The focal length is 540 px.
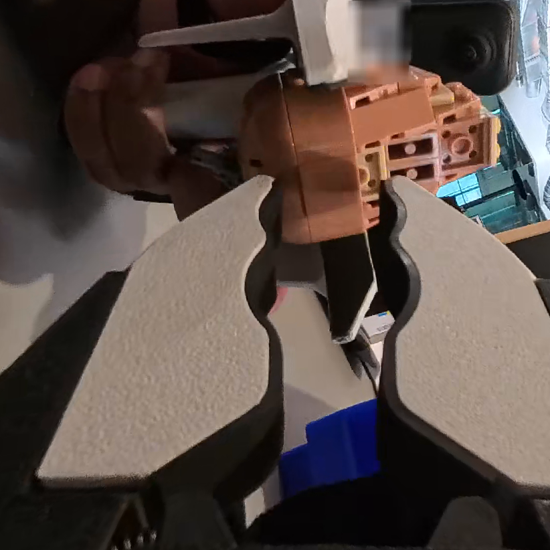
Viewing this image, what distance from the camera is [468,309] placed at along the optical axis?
8.6cm

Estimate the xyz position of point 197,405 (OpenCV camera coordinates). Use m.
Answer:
(-0.009, 0.017, 0.075)

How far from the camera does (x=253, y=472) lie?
3.06 inches

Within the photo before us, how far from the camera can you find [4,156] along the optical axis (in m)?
0.21

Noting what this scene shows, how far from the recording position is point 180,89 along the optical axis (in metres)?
0.20

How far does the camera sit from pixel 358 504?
258 mm

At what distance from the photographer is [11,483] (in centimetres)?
6.9

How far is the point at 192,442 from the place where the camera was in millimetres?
71

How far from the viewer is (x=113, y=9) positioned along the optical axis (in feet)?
0.71

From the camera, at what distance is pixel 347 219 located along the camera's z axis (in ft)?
0.48

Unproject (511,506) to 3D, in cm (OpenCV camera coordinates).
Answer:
(2.8, 2.7, 6.3)
